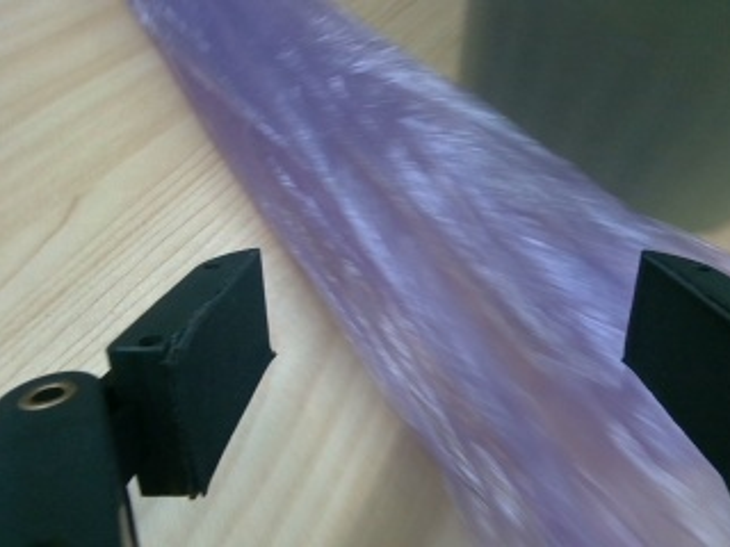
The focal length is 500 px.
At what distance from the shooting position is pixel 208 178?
21.6 cm

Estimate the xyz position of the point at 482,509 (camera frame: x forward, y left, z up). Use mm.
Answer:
(147, -36, -72)

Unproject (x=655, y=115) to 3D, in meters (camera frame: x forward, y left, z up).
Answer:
(0.172, -0.107, 0.058)

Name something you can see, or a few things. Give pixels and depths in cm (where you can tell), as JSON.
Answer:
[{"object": "bin", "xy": [664, 103], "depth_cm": 16.8}, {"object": "purple bag", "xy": [439, 249]}]

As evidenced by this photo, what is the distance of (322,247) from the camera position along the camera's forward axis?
0.645 ft

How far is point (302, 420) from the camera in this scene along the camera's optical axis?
0.528 feet

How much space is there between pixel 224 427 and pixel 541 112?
0.608ft

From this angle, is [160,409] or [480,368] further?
[480,368]

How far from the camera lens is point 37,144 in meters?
0.22

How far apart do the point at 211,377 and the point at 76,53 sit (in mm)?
252

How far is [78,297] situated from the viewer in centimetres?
18.3

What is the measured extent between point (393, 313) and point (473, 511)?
0.230ft

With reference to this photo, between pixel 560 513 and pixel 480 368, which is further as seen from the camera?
pixel 480 368

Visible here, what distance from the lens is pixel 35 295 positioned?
0.18m

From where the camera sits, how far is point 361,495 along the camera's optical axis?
149 mm

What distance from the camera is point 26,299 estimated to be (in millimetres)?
182

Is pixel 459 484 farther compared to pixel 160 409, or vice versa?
pixel 459 484

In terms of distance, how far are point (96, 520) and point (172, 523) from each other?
0.11 metres
